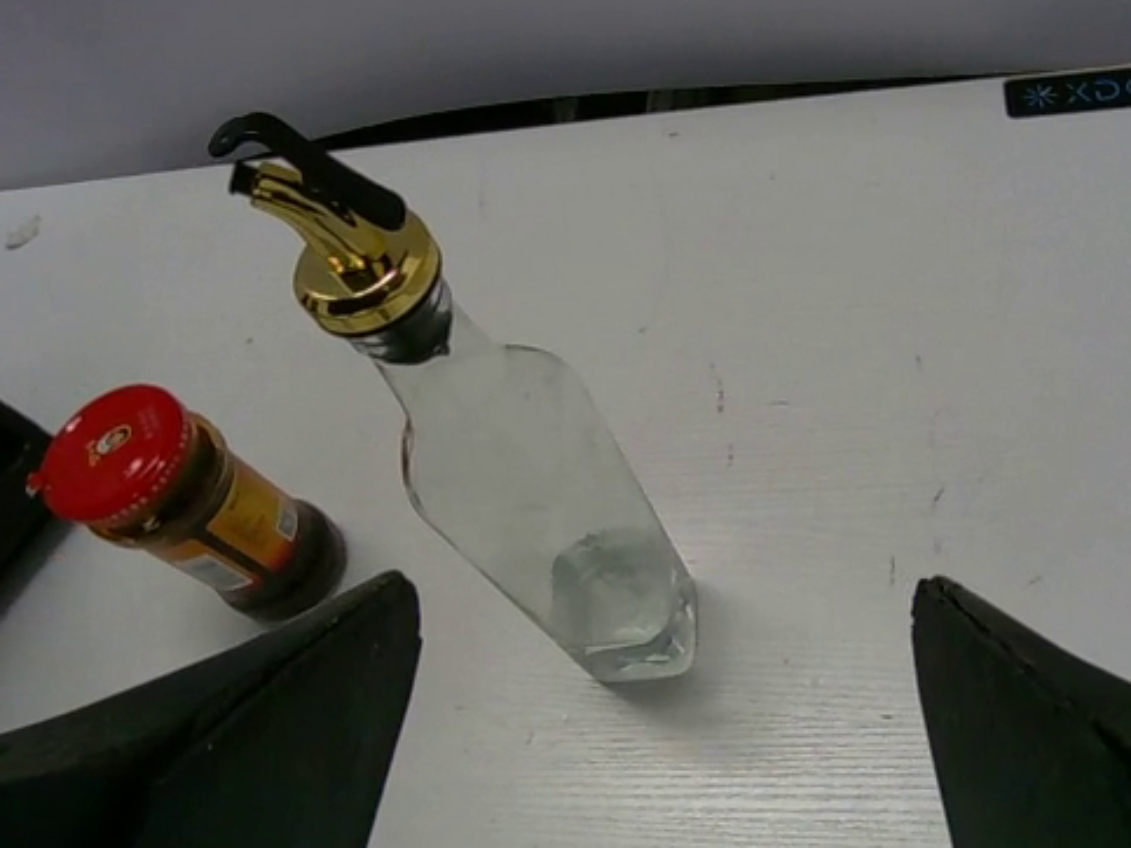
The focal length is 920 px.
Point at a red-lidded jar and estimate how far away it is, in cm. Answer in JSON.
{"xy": [136, 467], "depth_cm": 37.4}
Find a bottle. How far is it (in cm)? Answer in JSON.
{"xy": [518, 474], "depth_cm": 27.6}
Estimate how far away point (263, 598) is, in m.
0.459
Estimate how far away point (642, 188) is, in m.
0.579
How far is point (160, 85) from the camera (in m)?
0.656
